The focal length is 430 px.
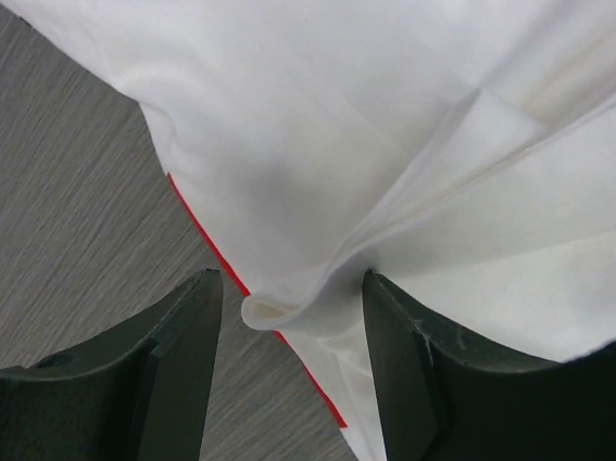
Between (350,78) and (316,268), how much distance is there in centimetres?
7.8

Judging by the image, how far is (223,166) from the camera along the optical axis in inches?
6.88

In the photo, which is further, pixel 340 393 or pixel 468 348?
pixel 340 393

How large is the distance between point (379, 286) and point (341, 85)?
0.088 m

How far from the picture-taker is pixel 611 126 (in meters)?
0.145

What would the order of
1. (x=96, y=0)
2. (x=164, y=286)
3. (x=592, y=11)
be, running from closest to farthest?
(x=592, y=11)
(x=96, y=0)
(x=164, y=286)

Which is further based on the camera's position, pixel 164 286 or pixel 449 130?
pixel 164 286

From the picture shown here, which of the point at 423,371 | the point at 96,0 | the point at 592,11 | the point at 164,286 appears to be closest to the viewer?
the point at 423,371

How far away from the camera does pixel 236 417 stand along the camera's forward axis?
8.37 inches

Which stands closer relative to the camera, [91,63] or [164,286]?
[91,63]

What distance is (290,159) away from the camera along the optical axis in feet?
0.580

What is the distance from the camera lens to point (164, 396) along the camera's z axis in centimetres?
8.7

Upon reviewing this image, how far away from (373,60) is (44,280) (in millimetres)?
215

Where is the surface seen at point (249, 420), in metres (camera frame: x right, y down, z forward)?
(-0.029, 0.094, 0.210)

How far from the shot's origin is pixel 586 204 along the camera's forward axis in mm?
148

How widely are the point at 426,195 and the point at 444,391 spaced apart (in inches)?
4.01

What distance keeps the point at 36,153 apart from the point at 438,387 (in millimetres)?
246

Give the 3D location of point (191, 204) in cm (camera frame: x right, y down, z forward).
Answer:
(-4.9, -1.1, 17.9)

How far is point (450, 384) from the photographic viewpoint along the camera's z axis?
6.8 cm

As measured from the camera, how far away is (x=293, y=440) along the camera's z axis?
204 mm

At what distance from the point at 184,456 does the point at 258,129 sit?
12.1cm

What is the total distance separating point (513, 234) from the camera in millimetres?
155

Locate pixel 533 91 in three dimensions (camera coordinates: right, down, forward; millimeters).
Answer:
(83, -51, 157)
